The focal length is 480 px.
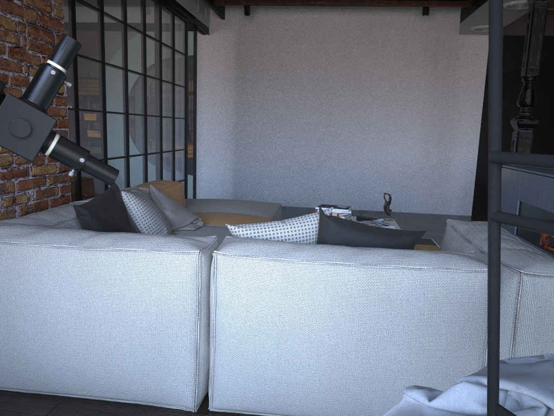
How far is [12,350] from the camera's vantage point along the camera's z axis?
188 cm

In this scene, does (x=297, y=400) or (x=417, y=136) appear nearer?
(x=297, y=400)

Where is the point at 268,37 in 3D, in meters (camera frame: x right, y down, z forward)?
(-0.12, -2.39, 6.63)

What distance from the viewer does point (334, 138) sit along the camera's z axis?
22.1 feet

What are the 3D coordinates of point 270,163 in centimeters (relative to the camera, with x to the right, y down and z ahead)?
(-10, -68, 691)

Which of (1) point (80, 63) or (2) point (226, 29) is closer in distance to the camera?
(1) point (80, 63)

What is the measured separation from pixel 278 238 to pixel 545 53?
7436mm

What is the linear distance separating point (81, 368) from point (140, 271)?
46 centimetres

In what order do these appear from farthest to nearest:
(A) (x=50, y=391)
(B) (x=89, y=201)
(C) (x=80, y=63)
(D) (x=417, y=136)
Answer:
(D) (x=417, y=136) > (C) (x=80, y=63) > (B) (x=89, y=201) > (A) (x=50, y=391)

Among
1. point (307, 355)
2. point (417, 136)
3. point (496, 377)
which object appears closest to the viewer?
point (496, 377)

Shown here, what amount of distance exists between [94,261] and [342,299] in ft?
3.08

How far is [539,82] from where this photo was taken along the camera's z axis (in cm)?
825

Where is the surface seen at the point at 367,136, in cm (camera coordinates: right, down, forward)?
(126, -104, 670)

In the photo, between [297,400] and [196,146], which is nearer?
[297,400]

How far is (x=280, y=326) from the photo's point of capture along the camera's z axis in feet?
5.72

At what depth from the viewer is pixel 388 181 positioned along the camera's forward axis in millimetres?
6768

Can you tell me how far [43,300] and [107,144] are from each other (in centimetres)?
227

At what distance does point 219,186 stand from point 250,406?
5.38 m

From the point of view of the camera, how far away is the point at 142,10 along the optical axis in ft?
14.5

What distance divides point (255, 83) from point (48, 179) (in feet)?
14.6

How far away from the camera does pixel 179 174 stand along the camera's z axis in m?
5.78

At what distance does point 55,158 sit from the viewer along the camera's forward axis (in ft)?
1.70

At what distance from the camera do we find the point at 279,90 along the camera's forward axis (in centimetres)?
673
